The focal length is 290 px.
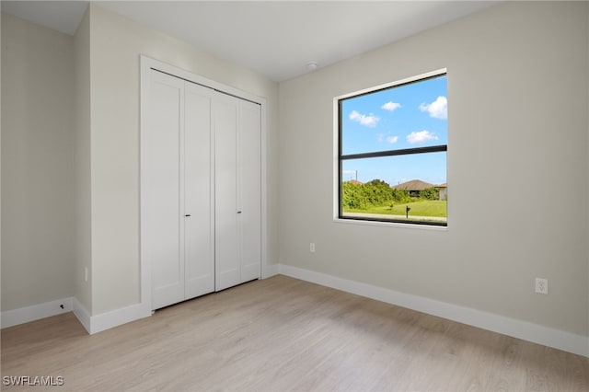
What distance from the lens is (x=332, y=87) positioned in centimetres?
352

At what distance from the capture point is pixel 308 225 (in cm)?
380

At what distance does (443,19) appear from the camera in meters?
2.61

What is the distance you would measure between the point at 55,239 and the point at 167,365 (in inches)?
70.5

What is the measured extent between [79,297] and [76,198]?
0.92 m

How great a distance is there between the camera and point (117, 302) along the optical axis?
8.32ft

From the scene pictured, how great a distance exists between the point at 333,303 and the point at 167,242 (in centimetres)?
177

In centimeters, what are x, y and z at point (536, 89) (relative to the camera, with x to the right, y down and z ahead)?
(183, -81, 223)

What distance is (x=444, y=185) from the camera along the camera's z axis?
2797 millimetres

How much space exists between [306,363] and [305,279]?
1.83 m

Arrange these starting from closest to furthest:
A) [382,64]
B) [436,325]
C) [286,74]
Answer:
[436,325] → [382,64] → [286,74]

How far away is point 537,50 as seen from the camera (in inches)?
87.9

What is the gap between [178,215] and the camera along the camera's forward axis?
296 cm

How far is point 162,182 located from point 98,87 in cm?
93

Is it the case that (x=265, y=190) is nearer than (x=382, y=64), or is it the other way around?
(x=382, y=64)

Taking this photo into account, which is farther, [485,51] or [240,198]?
[240,198]

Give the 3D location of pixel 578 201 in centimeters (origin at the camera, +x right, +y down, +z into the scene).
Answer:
(200, 4, 208)

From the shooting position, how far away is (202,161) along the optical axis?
3186mm

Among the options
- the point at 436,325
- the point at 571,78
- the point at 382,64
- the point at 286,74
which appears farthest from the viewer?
the point at 286,74

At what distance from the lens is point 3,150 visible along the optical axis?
251 centimetres

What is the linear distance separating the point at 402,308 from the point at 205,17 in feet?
10.7

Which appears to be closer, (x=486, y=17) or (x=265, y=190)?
(x=486, y=17)

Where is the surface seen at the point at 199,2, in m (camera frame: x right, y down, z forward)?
(-0.77, -1.57, 2.39)
